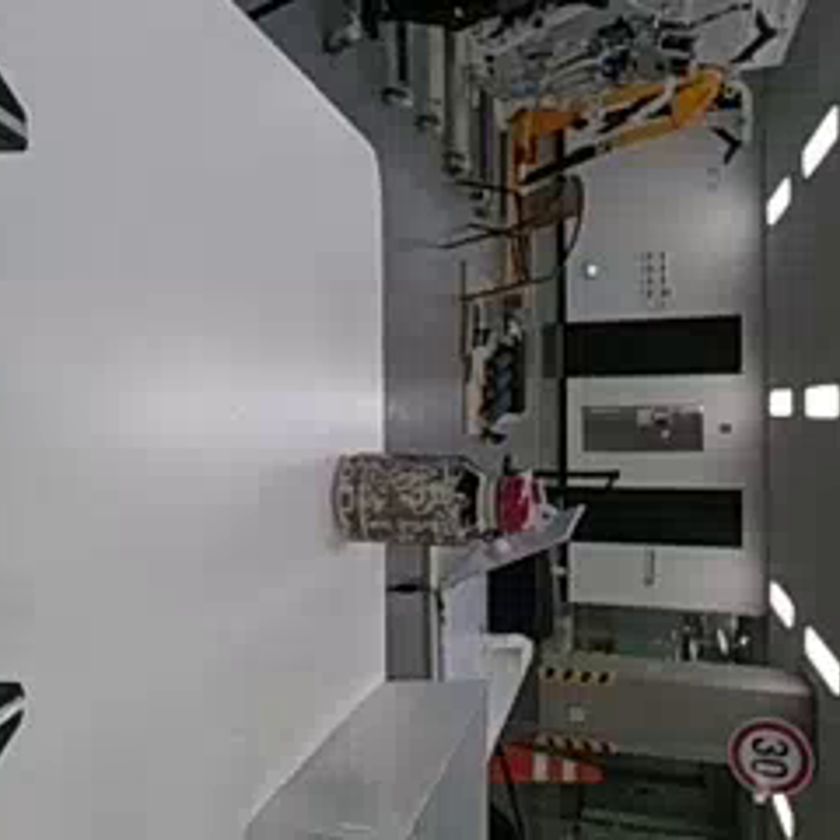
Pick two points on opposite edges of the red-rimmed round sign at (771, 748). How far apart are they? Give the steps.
Actual size ≈ 43.3 cm
Endpoints: (771, 719), (771, 792)
Size in the image = 792 - 719 = 73 px
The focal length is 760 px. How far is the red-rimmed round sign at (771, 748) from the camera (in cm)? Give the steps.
Distance from the camera = focal length · actual size / size in the image = 760 · 43.3 / 73 = 450.8 cm
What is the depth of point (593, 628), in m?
8.07
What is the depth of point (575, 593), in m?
8.09
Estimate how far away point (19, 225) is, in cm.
26.3
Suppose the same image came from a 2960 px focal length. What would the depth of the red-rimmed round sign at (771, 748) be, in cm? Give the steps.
Distance from the camera = focal length · actual size / size in the image = 2960 · 43.3 / 73 = 1755.7 cm
